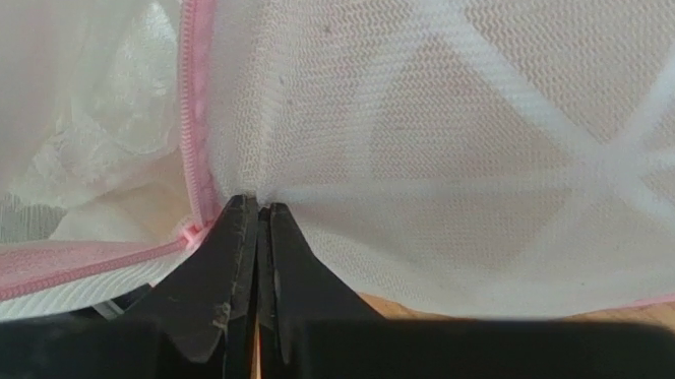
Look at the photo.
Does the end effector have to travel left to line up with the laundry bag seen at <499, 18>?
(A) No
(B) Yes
A

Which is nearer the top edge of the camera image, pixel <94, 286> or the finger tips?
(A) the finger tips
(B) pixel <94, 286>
A

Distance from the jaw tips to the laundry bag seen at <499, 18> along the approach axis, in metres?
0.009 metres

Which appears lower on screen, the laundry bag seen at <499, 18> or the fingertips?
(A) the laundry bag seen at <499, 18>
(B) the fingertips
B

